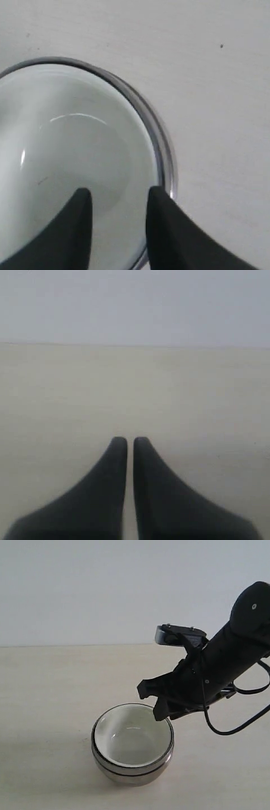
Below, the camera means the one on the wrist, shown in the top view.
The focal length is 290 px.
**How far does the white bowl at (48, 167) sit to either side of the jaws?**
Close to 52 millimeters left.

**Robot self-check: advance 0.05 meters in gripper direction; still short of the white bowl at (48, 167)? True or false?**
true

